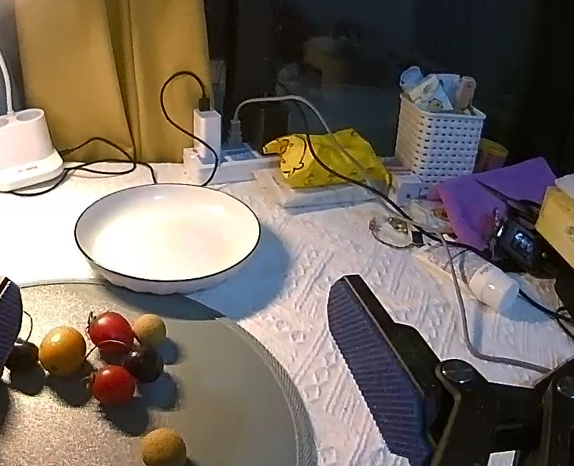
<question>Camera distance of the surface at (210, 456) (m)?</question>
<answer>~0.243 m</answer>
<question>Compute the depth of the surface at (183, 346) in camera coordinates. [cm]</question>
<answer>~31.8 cm</answer>
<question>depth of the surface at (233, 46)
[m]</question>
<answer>~0.590 m</answer>
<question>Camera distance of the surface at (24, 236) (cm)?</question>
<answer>~39.9 cm</answer>
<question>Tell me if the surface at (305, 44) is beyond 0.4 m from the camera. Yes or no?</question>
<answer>Yes</answer>
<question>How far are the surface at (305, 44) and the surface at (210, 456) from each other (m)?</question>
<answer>~0.580 m</answer>
